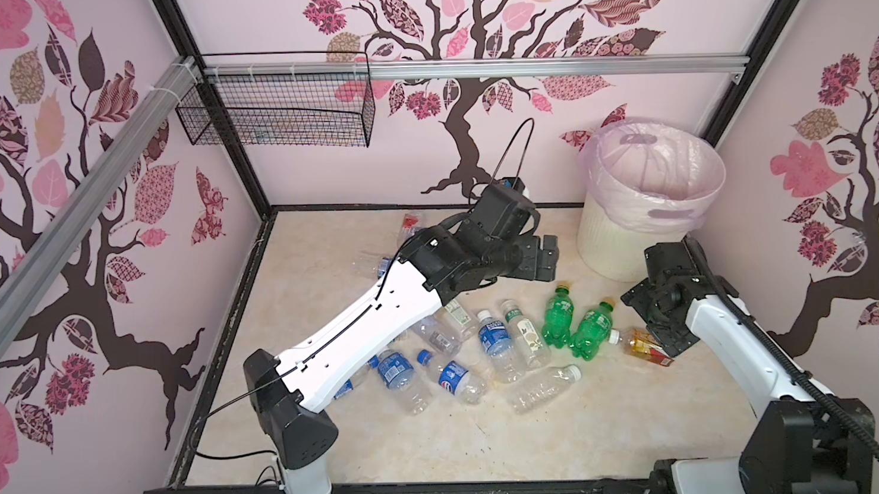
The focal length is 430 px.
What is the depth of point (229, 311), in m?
1.07
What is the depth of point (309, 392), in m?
0.42
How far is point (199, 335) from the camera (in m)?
0.96
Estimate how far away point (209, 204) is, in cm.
100.1
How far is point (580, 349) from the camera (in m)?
0.91
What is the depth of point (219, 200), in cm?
104.6
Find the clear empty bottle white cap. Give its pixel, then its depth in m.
(544, 384), 0.893 m
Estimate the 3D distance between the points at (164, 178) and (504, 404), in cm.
81.0
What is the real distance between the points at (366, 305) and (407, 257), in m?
0.07
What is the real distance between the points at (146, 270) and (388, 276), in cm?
58.2
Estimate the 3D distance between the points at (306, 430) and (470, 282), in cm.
22.8
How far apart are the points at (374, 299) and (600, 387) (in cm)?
64.2
